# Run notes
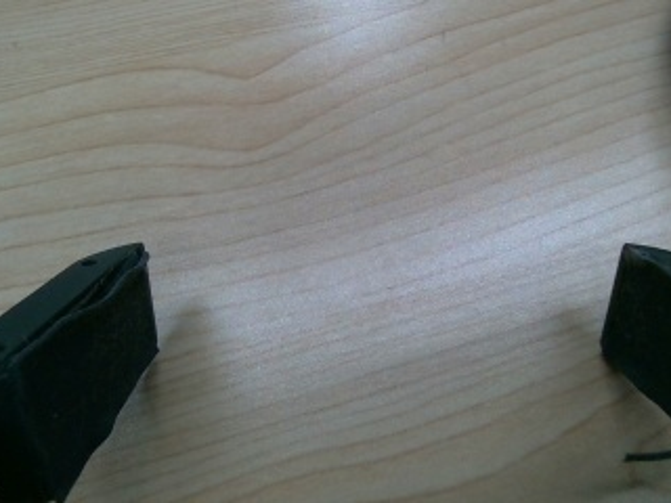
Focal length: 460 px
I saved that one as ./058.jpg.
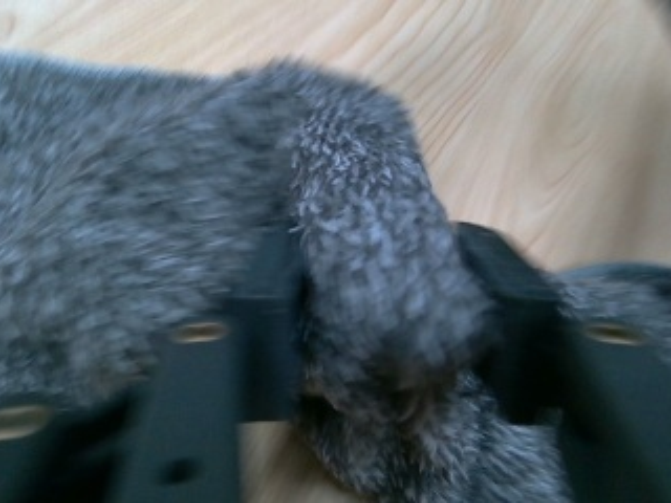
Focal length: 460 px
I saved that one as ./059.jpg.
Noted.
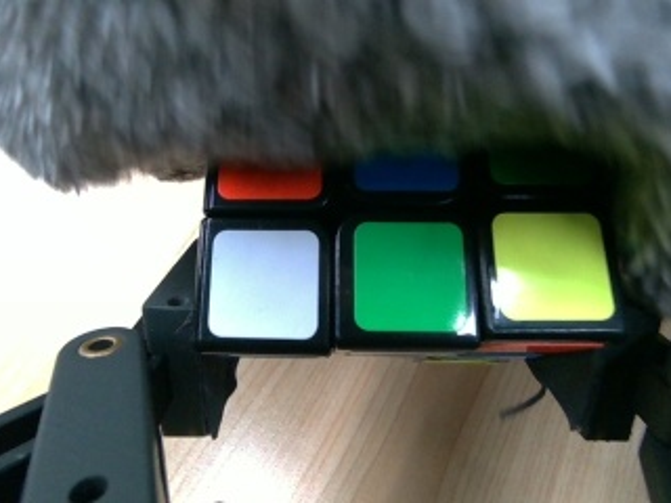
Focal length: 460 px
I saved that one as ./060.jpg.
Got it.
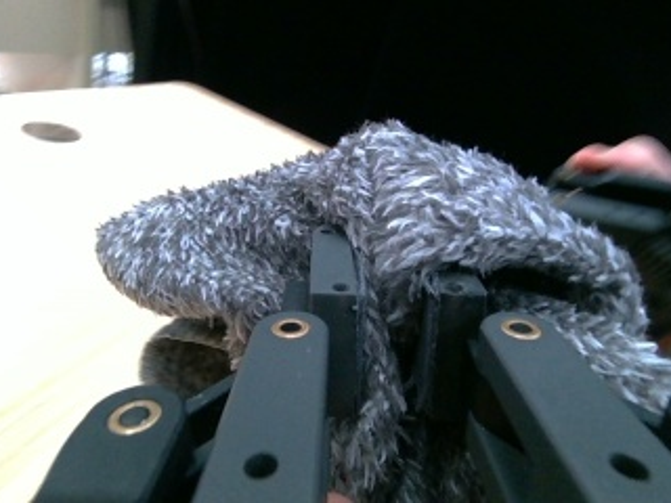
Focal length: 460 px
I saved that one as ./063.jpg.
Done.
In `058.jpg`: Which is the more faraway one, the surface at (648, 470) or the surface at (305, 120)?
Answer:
the surface at (305, 120)
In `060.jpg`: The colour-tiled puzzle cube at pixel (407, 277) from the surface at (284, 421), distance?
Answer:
0.10 metres
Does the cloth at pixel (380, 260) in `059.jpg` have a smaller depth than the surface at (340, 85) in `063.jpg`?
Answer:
yes
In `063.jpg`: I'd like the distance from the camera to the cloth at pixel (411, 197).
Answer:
0.09 metres
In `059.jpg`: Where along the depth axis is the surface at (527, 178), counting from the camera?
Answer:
0.20 metres
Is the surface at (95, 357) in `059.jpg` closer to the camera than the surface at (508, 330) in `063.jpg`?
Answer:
no
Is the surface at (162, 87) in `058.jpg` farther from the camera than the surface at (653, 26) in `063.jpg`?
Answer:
no
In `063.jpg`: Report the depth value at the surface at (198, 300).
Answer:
0.10 metres
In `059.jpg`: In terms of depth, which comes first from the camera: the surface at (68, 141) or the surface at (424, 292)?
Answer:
the surface at (424, 292)
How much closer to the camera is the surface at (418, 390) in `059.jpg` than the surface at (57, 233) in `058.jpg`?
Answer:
0.03 metres
